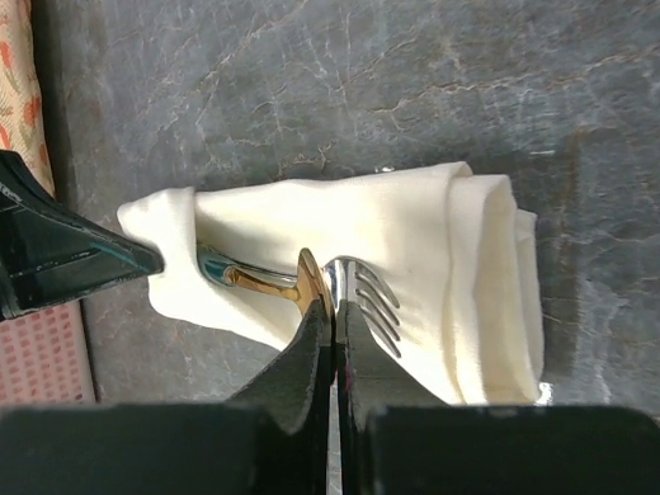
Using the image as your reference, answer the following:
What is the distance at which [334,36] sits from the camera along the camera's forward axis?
20.3 cm

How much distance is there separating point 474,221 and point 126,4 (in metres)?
0.288

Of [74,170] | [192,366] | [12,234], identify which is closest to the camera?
[12,234]

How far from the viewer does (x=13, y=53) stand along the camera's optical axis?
398 millimetres

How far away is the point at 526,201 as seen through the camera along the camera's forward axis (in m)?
0.160

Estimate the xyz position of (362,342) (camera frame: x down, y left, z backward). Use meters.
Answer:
(0.021, -0.007, -0.108)

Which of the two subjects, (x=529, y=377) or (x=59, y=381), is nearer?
(x=529, y=377)

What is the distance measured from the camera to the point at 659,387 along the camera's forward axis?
143mm

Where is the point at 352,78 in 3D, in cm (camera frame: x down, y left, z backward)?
(-6.9, -0.9, -20.1)

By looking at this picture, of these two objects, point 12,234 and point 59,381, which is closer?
point 12,234

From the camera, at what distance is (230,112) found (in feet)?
0.872

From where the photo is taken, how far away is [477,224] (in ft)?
0.485

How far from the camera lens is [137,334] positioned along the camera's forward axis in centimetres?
43.1

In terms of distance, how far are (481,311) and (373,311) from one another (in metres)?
0.043

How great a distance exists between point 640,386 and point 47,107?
0.515 metres

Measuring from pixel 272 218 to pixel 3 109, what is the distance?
1.151 ft

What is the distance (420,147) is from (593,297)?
3.11 inches

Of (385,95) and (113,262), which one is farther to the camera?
(113,262)

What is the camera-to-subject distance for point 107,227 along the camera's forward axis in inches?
16.80

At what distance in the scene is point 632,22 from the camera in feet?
0.423

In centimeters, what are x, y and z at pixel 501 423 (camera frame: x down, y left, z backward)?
(1.2, -1.2, -3.3)

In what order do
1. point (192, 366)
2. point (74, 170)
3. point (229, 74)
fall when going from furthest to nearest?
point (74, 170) > point (192, 366) > point (229, 74)

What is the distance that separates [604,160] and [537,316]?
5.3 centimetres
